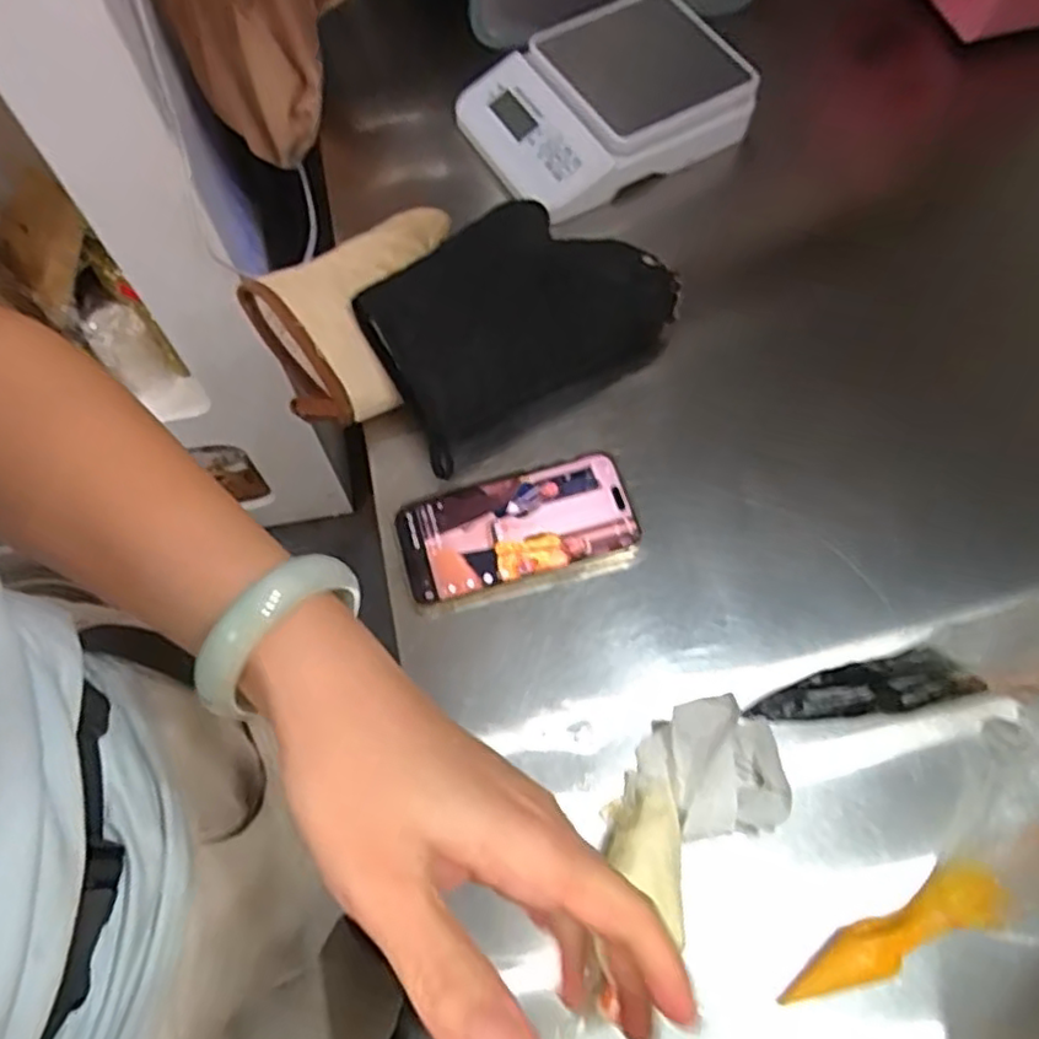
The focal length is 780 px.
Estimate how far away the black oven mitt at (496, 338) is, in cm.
55.8
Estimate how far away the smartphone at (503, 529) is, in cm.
51.8
